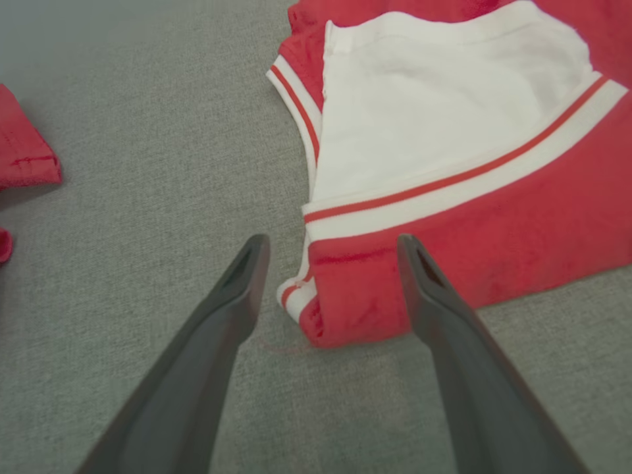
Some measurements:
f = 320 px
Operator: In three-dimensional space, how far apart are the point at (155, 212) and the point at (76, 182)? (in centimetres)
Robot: 6.5 cm.
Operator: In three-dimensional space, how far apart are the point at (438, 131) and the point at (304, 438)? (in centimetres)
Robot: 14.1 cm.
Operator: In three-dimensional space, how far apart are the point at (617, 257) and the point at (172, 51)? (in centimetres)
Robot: 29.5 cm.
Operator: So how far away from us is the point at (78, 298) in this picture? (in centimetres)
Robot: 15.4 cm.
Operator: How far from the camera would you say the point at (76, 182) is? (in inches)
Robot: 7.4 in.
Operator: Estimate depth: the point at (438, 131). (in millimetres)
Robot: 148 mm.
